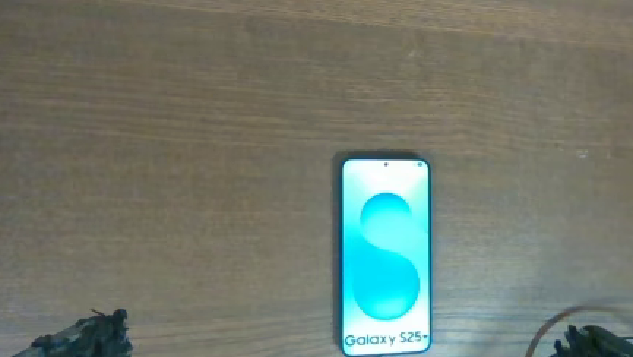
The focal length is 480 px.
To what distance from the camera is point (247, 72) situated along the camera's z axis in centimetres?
38.5

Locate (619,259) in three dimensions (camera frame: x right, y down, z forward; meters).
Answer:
(0.283, 0.076, 0.419)

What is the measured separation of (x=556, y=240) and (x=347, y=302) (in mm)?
200

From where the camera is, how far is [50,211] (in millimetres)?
361

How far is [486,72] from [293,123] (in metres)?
0.178

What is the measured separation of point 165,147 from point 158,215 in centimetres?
5.3

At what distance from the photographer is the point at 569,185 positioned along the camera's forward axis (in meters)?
0.417

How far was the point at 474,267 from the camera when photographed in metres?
0.401

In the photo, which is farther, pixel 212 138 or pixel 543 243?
pixel 543 243

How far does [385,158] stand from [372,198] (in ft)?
0.120

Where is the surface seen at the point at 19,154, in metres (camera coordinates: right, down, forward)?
(-0.215, -0.018, 0.361)

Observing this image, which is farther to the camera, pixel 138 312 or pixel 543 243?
pixel 543 243

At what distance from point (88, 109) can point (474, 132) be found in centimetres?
31.1

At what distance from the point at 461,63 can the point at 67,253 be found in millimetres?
350

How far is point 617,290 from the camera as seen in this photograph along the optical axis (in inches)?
16.45

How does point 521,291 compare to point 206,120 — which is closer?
point 206,120

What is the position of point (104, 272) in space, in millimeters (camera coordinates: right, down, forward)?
(-156, 70, 364)

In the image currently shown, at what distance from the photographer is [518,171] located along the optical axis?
16.18 inches

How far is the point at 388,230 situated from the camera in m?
0.383

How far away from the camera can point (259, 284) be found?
1.238ft

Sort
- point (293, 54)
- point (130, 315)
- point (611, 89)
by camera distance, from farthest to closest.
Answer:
point (611, 89) → point (293, 54) → point (130, 315)

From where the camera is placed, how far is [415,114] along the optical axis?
40.1cm

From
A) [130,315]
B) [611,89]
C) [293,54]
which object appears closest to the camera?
[130,315]
